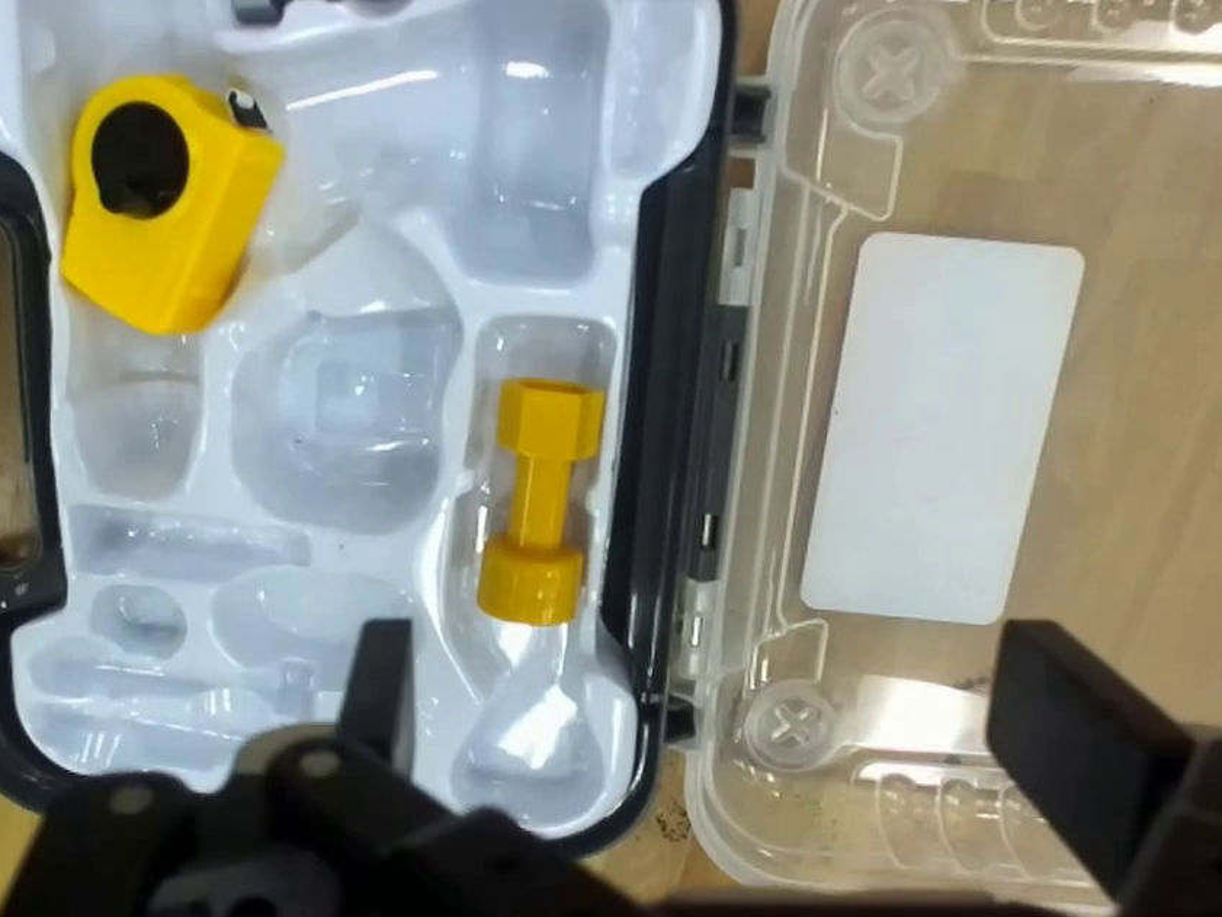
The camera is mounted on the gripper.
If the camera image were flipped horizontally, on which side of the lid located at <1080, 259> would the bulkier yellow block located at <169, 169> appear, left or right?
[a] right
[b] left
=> [a]
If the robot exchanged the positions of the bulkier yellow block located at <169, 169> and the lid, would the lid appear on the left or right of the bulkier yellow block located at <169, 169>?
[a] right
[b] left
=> [b]
